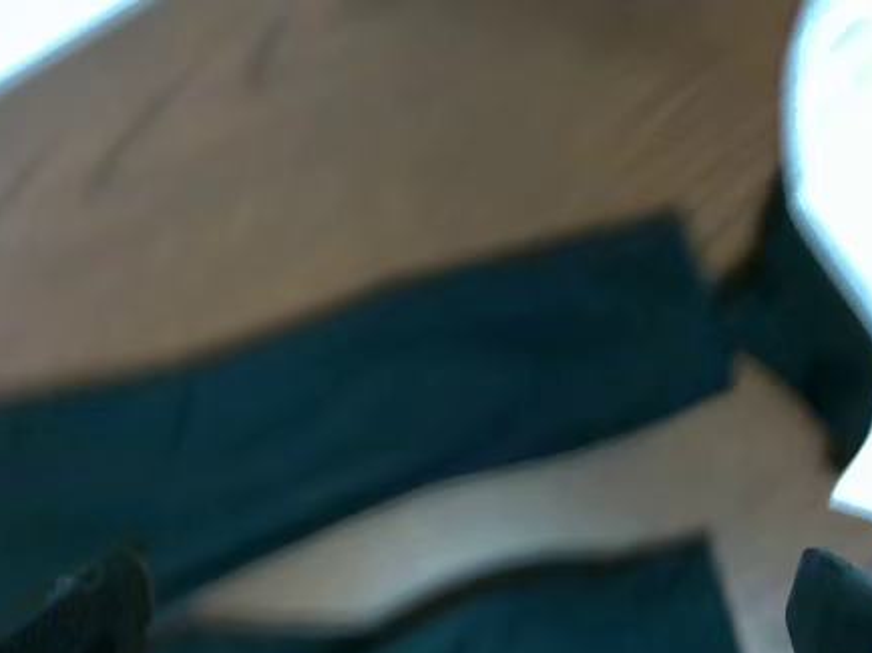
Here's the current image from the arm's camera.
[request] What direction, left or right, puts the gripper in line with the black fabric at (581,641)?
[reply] right
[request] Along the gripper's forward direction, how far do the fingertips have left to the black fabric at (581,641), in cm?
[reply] 20.9 centimeters
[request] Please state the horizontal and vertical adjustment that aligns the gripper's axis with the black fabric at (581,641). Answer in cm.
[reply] 6.4 centimeters to the right / 24.1 centimeters down
